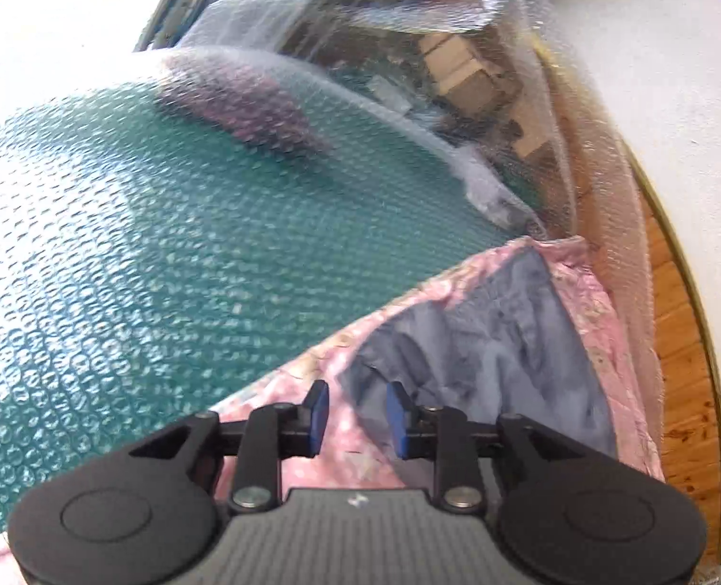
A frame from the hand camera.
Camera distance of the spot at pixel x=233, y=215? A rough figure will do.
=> 23 cm
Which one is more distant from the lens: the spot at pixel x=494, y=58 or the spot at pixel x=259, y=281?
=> the spot at pixel x=494, y=58
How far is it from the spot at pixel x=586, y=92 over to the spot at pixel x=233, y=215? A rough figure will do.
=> 47 cm
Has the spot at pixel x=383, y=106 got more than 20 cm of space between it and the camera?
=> yep
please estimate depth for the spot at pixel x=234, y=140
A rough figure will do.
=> 26 cm
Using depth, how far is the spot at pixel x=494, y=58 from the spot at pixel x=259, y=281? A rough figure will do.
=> 44 cm
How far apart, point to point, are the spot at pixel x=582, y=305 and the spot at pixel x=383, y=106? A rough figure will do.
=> 45 cm
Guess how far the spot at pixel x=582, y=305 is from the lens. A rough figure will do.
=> 53 cm
